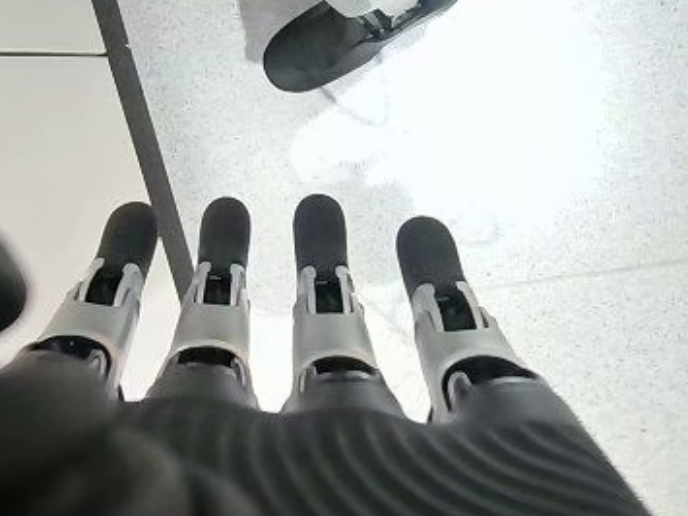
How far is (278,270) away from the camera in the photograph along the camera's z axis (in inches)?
22.33

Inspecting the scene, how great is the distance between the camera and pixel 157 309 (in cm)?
45.2

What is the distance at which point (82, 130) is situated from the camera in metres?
0.391

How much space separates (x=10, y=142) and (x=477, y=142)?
1.267 ft

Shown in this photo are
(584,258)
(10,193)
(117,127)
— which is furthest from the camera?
(584,258)

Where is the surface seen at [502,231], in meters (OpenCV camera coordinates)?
(0.139, -0.025, 0.561)

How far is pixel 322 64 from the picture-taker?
49.1 cm

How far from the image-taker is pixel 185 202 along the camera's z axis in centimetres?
54.4

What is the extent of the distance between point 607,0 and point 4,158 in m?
0.465

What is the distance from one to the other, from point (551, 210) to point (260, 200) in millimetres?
257

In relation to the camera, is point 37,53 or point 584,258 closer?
point 37,53

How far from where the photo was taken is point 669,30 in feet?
1.629

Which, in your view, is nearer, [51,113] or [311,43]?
[51,113]

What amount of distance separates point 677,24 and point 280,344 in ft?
1.388

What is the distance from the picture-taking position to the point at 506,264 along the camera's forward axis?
569 mm

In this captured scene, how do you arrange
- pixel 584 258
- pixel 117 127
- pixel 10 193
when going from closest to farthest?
1. pixel 10 193
2. pixel 117 127
3. pixel 584 258

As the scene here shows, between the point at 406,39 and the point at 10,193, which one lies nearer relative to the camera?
the point at 10,193

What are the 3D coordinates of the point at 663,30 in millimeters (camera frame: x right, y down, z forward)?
(242, -178, 497)

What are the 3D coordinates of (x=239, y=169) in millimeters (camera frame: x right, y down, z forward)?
(-100, -85, 543)

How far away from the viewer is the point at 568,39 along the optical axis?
19.90 inches

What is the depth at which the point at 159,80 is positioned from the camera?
1.681ft

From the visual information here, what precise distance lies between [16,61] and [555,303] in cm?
49.1

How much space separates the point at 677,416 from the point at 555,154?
258 millimetres
